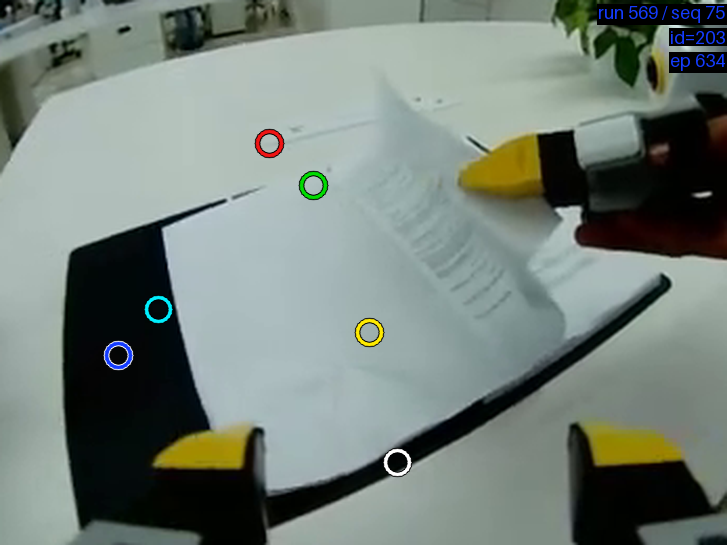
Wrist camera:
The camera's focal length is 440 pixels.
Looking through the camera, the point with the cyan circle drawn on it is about 33.4 centimetres away.
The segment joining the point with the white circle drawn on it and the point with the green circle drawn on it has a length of 29.8 centimetres.
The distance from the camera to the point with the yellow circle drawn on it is 30.6 centimetres.
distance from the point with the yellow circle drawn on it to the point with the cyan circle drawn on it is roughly 17.5 centimetres
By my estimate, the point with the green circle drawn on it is 45.0 centimetres from the camera.
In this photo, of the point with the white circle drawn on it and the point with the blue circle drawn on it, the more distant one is the point with the blue circle drawn on it.
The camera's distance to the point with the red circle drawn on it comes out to 54.0 centimetres.
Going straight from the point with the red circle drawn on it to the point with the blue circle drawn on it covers 33.9 centimetres.
